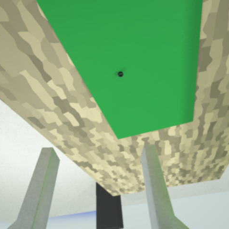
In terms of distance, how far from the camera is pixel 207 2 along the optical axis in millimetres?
246

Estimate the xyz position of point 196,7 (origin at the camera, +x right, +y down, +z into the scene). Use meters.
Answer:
(0.124, -0.161, 0.249)

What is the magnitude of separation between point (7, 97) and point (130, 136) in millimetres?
338

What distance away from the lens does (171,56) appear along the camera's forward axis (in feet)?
1.01

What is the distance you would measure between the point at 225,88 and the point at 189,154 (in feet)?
1.10

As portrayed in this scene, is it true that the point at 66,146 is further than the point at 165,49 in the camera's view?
Yes

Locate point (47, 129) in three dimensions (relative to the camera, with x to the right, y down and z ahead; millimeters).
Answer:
(-186, 43, 449)

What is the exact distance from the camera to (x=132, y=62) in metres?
0.31

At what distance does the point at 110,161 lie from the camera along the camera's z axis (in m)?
0.63

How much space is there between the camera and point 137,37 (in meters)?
0.27

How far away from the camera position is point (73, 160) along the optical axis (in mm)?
601

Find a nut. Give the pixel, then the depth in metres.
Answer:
[120, 75], 0.327 metres

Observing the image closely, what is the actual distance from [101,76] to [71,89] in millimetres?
71

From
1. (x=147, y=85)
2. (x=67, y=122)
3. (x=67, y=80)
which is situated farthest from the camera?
(x=67, y=122)

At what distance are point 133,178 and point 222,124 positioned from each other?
46.8cm

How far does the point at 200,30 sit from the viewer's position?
27.5cm

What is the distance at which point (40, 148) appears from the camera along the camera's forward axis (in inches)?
70.10
